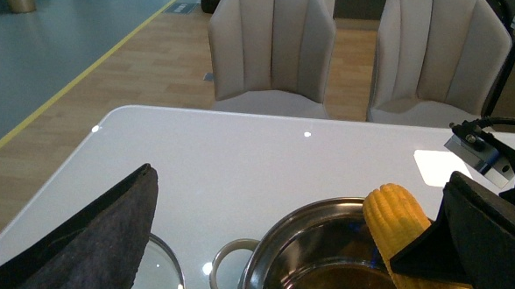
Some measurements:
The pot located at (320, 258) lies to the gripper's right.
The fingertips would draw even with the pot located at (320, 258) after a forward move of 17.4 centimeters.
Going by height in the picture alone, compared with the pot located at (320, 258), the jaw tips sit higher.
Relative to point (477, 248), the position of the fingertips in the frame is higher.
